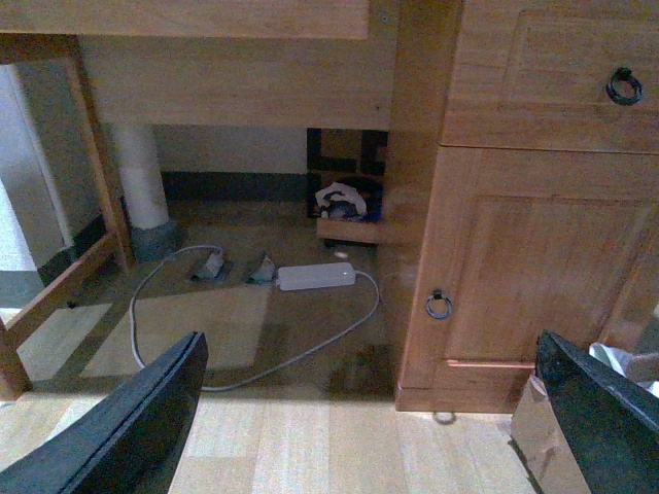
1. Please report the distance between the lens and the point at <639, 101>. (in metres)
~0.496m.
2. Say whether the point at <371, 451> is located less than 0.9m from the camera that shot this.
Yes.
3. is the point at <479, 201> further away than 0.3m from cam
Yes.
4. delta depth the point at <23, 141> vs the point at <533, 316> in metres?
~0.235m.
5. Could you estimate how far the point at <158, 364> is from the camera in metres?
~0.081m.
